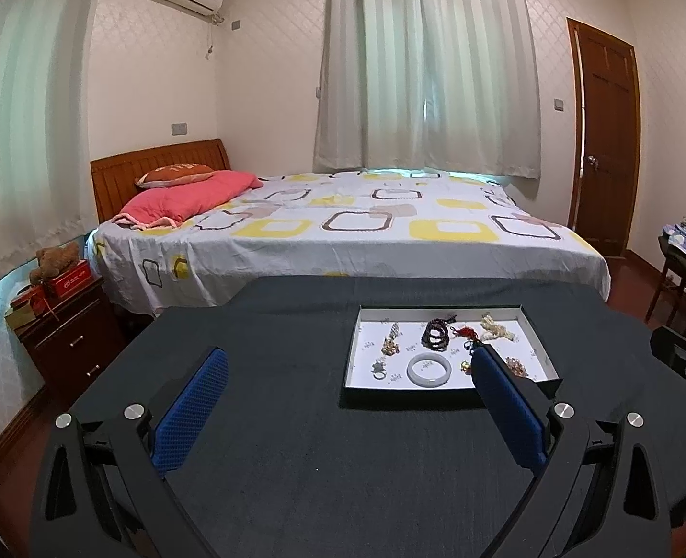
Compared with the point at <403, 308>, is the point at <404, 77> closer to the camera? Return JSON. -> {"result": false}
Guess how far the point at <573, 388> is from the lens. I need it in meters. Return JSON. -> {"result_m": 0.34}
What's the distance to the point at <482, 62> from the camera position? I need it in meters. Return JSON. -> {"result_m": 1.44}
Which one is closer up, the point at <428, 167> or the point at <236, 196>? Return JSON. -> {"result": "point at <236, 196>"}
does the point at <452, 124> sit further than 3.9 m away from the lens
Return JSON. -> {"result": false}
I'm wondering how far the point at <404, 77> is from the point at <428, 167>. I need it in meters. Return JSON. -> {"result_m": 0.67}
Roughly how far is the point at <403, 308> from the point at <573, 388> in the actual scene? I need it in meters. Return JSON. -> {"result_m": 0.35}
